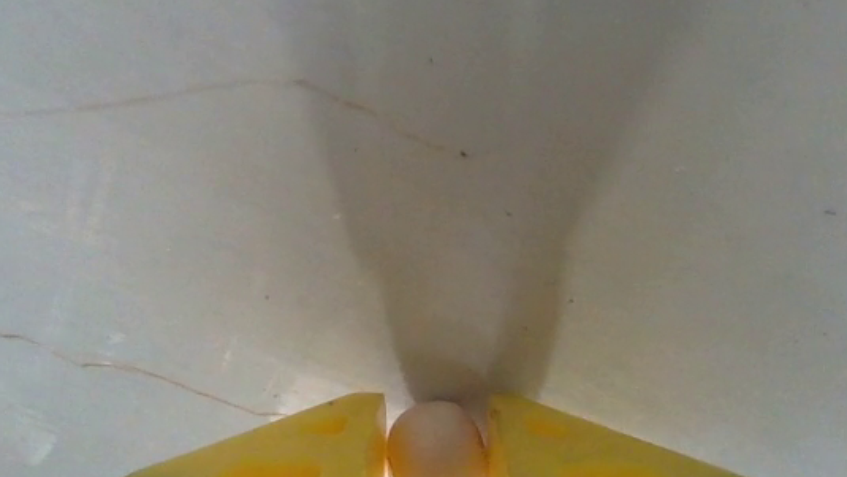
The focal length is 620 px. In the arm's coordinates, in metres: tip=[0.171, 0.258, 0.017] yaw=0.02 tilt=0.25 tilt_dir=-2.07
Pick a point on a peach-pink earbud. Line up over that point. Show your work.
Peach-pink earbud: at (436, 457)
Where the gripper would land: (436, 423)
Error right in the image ≈ 0.001 m
Error up in the image ≈ 0.001 m
Image right, in the arm's axes = (cos(yaw), sin(yaw)) = (cos(0.02), sin(0.02)) = (1.000, 0.020)
Image up, in the arm's axes = (-sin(yaw), cos(yaw)) = (-0.020, 1.000)
Move = error right × image right + error up × image up = 0.001 × (1.000, 0.020) + 0.001 × (-0.020, 1.000) = (0.001, 0.001) m
Target = tip + move = (0.171, 0.258) + (0.001, 0.001) = (0.172, 0.259) m
Length of the move = √(0.001² + 0.001²) = 0.001 m
Lined up before the move (within 0.02 m)? 0.001 < 0.02, so yes
